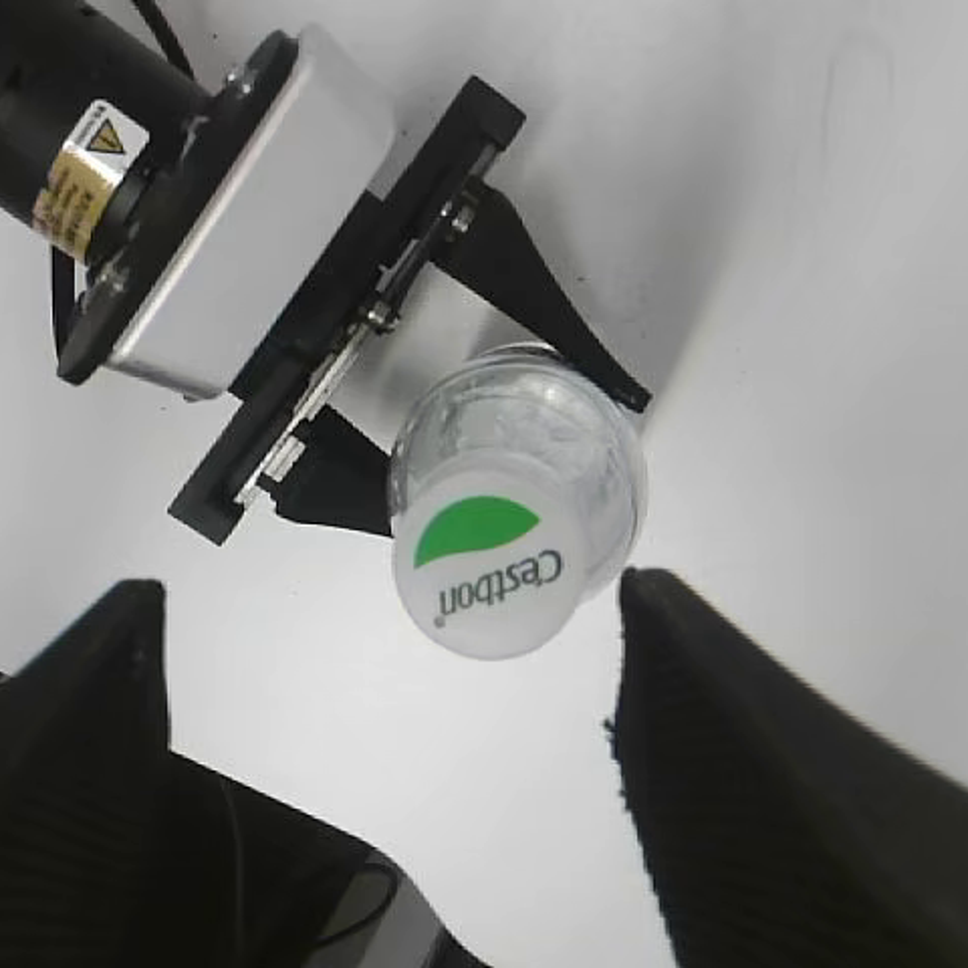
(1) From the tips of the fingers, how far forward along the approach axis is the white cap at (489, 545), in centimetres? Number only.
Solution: 3
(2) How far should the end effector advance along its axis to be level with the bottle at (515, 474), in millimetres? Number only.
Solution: 36
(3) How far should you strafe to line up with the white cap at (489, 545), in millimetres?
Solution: right by 15
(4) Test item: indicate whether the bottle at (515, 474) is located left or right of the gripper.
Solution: right
